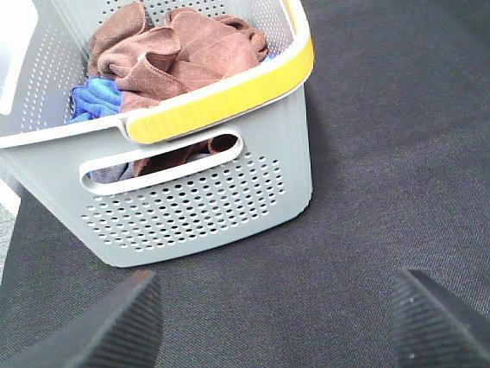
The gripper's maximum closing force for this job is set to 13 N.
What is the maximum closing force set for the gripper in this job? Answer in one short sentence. The maximum closing force is set to 13 N.
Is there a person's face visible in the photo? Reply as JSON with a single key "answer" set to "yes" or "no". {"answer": "no"}
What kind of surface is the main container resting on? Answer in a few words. A dark, fabric-like surface
How far does the arm still need to advance before the fingertips are even with the point at pixel x=92, y=96? 15.4 inches
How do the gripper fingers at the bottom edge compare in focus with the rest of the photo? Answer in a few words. Blurry and out of focus
Operator question: is the point at pixel x=92, y=96 on the right of the gripper? True or false? false
